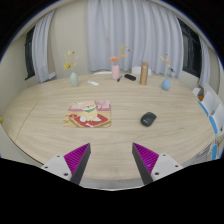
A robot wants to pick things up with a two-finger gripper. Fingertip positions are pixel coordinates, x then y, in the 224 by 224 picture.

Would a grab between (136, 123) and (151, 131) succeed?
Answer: No

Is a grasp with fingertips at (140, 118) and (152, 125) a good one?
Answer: Yes

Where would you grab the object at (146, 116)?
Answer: [[141, 115], [154, 123]]

